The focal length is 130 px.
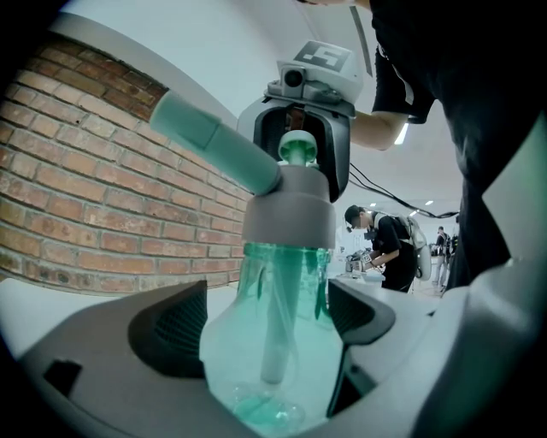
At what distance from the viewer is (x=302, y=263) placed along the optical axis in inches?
3.35

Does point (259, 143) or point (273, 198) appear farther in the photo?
point (259, 143)

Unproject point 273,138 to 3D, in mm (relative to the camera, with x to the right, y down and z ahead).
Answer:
(1, -91, 129)

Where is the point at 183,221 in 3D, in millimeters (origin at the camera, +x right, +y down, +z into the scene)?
(-310, 7, 399)

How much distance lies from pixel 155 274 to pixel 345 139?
1.756 ft

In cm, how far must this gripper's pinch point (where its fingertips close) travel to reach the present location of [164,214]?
43.0

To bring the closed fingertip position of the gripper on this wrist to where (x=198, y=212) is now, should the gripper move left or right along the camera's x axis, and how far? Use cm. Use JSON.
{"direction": "left", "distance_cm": 28.6}

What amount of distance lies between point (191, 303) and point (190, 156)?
1.699 ft

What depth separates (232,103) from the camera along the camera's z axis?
398mm

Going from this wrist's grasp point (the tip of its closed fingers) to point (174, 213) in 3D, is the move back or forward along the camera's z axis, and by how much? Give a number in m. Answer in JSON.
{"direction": "forward", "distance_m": 0.264}

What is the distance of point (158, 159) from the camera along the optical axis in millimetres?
316

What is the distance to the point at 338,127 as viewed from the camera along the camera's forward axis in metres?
0.101

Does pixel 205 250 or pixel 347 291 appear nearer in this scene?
pixel 347 291

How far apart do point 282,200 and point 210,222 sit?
0.489 metres

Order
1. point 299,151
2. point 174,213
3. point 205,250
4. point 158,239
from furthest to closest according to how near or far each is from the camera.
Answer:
point 205,250
point 174,213
point 158,239
point 299,151

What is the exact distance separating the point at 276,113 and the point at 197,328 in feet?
0.681

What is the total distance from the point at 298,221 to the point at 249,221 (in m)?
0.038

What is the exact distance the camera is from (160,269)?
1.043 feet

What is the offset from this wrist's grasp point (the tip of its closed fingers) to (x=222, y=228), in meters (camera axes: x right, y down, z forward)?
(-0.226, -0.014, 0.437)

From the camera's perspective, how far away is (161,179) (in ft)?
1.092

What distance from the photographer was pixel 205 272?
459mm

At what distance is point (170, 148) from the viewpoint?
345 millimetres

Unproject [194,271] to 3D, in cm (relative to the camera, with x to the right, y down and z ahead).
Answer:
(-28.9, 19.2, 42.0)

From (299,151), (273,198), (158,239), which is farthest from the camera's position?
(158,239)

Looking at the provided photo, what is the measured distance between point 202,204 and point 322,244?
0.494 meters

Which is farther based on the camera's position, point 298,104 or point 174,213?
point 174,213

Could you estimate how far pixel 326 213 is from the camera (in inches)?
3.69
